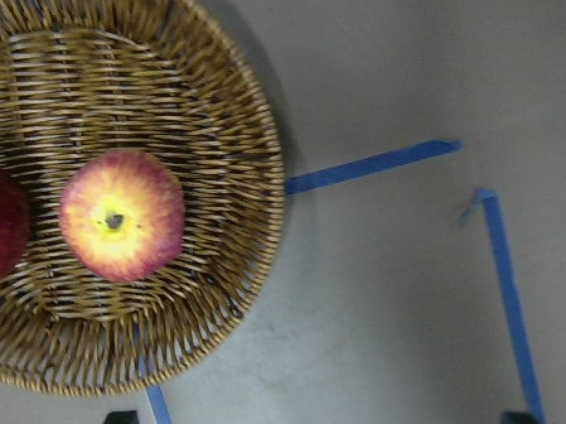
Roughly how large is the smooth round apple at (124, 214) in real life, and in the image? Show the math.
True span ≈ 6.7 cm
Edges: (89, 162), (160, 268)
Span in the image = √((160 − 89)² + (268 − 162)²) = 128 px
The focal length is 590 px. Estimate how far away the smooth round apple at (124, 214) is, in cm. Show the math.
Distance = focal length × true span ÷ span in the image = 590 × 6.7 ÷ 128 = 30.9 cm
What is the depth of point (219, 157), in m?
0.357
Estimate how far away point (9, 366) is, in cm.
36.1
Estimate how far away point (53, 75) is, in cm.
35.1
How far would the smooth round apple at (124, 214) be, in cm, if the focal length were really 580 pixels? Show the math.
Distance = focal length × true span ÷ span in the image = 580 × 6.7 ÷ 128 = 30.4 cm
